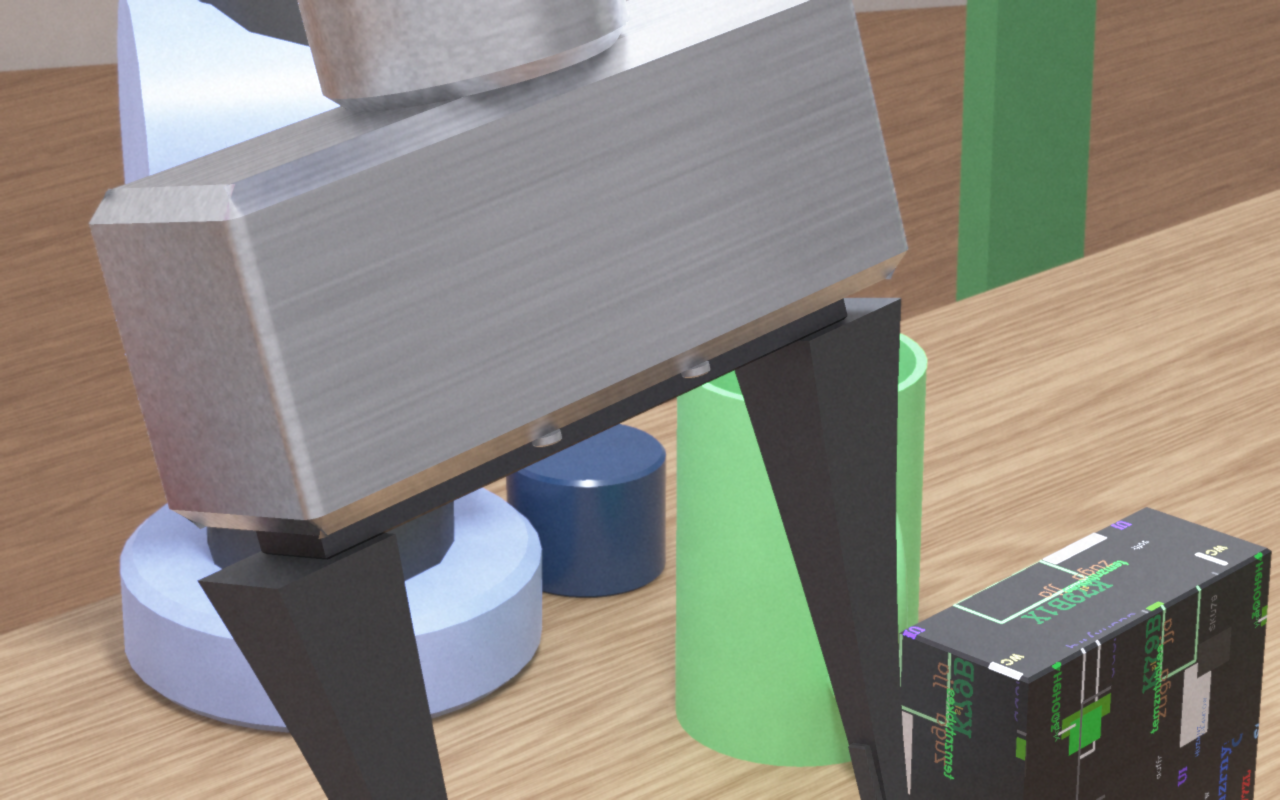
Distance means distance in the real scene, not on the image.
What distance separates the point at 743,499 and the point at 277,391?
502 millimetres

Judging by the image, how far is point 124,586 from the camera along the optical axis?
1.112 meters

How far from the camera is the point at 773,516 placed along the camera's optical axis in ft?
3.402

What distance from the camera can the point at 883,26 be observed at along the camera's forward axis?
426.4cm

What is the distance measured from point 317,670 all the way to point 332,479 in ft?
0.107

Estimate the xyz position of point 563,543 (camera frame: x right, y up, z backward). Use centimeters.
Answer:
(-2.4, -4.6, -116.4)

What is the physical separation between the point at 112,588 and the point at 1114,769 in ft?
6.966

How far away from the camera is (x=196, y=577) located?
3.622 feet

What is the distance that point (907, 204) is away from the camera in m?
3.686

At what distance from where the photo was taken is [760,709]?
106.1 cm

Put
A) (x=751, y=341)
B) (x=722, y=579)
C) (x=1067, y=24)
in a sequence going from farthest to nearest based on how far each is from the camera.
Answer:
(x=1067, y=24) > (x=722, y=579) > (x=751, y=341)

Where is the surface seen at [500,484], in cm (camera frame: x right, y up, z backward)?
(-4.8, -2.9, -125.5)

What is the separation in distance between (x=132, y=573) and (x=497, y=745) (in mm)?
127

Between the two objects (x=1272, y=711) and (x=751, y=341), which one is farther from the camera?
(x=1272, y=711)

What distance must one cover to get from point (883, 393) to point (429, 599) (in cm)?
46.2

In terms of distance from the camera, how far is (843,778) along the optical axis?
1060 millimetres

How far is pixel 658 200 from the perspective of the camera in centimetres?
59.3

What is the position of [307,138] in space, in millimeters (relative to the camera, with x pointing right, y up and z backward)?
(-52, 41, -568)

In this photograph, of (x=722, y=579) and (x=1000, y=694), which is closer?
(x=1000, y=694)

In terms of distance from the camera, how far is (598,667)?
3.694 ft

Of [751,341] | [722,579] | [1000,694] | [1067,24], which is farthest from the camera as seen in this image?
[1067,24]

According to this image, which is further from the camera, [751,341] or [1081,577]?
[1081,577]

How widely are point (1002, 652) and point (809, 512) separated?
0.450ft
